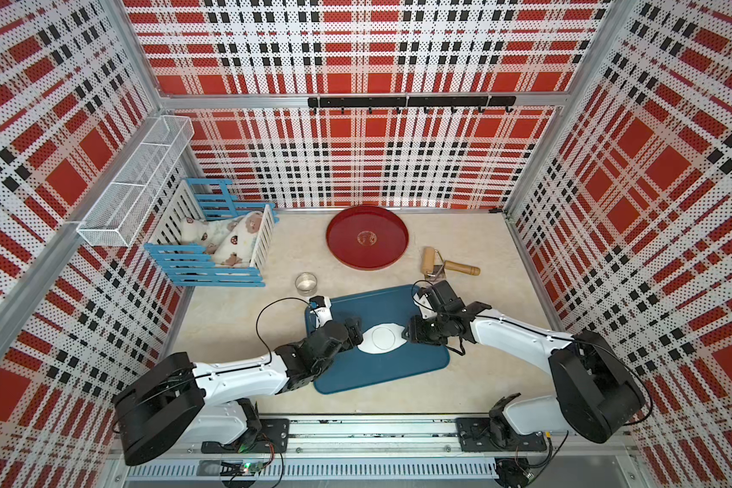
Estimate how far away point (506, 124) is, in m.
1.00
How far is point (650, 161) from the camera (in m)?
0.69
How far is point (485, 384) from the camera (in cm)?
83.2
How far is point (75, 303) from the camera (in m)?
0.65
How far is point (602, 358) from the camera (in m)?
0.45
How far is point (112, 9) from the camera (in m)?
0.73
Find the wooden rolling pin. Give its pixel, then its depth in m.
(433, 264), 1.053 m
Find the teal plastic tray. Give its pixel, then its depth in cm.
(309, 324), 93.4 cm
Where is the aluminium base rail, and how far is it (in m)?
(296, 448), 0.732 m
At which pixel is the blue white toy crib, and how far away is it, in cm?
(199, 236), 105.4 cm
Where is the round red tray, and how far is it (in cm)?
(372, 238), 114.3 cm
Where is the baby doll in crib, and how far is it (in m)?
(230, 241), 1.058 m
